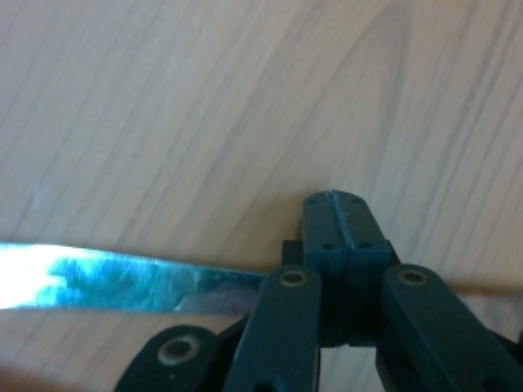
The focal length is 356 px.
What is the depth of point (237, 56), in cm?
11.5
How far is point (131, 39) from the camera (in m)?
0.109
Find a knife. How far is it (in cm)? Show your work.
Location: (110, 278)
Edge pixels: (106, 309), (110, 252)
Size in the image = √((110 − 106)² + (309 − 252)²) = 57 px
Physical size ≈ 1.9 cm
Distance = focal length × physical size ÷ size in the image = 356 × 1.9 ÷ 57 = 11.9 cm
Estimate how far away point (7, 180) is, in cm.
10.6
